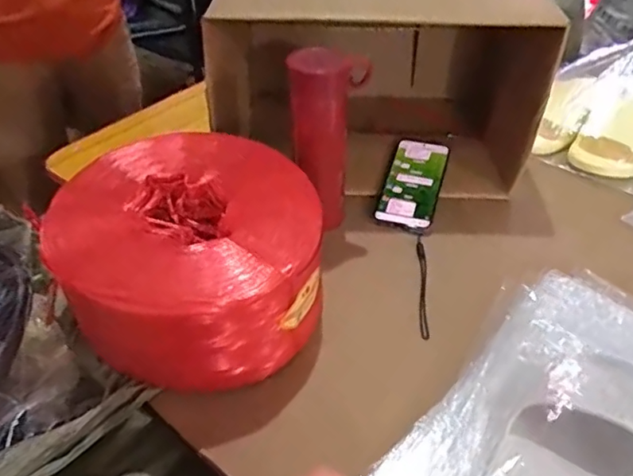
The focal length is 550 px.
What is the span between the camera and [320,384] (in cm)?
54.0

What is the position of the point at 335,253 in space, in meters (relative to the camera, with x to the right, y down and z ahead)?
(0.023, 0.019, 0.670)

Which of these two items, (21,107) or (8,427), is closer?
(8,427)

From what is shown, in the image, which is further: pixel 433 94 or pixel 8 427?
pixel 433 94

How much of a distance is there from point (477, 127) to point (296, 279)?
0.61 m

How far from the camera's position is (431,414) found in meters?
0.50

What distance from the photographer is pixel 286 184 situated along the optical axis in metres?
0.56

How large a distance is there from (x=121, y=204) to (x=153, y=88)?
87.9 centimetres

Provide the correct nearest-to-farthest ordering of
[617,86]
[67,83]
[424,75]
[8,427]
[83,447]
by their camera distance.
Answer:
[83,447]
[8,427]
[617,86]
[424,75]
[67,83]

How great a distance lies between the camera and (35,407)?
565 millimetres

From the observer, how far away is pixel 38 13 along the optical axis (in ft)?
2.78

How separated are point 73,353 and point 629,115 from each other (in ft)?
2.70

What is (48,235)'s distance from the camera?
0.54 metres

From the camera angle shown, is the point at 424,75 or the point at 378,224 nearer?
the point at 378,224

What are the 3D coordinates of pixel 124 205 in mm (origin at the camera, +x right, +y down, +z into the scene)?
(-197, -33, 561)

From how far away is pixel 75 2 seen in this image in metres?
0.90

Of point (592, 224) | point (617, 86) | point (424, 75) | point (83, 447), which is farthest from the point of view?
point (424, 75)

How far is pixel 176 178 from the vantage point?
1.916 feet

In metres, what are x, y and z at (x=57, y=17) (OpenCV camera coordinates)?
(-0.418, -0.356, 0.881)

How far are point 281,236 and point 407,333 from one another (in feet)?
0.59

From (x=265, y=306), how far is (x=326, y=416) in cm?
12.9

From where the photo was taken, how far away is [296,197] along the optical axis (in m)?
0.55

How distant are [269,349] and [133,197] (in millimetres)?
213
